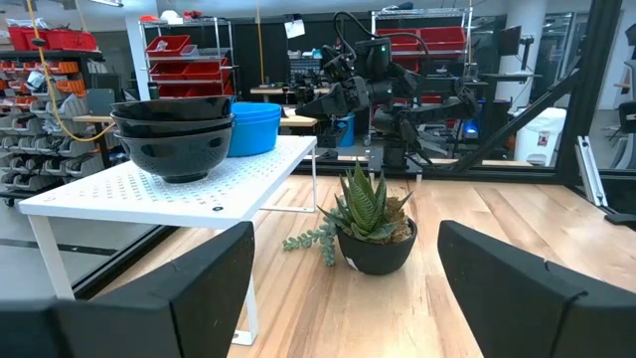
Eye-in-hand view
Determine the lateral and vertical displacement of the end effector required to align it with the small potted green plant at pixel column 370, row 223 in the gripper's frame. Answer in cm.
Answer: 4.6 cm to the right / 11.6 cm down
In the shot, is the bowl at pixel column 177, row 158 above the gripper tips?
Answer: yes
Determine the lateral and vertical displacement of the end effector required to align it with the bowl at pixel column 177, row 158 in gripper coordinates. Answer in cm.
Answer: 14.7 cm to the left / 2.7 cm down
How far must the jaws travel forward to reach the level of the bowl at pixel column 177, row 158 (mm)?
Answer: approx. 197 mm
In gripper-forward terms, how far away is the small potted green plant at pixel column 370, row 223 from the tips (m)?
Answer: approx. 0.238 m
